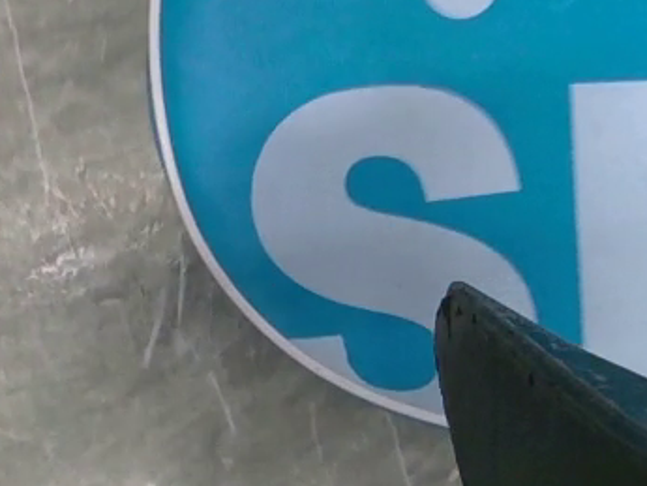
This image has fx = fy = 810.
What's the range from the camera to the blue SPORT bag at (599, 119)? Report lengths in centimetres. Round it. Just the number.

23

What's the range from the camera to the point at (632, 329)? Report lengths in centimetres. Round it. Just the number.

23

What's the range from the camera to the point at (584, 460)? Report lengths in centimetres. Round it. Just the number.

9

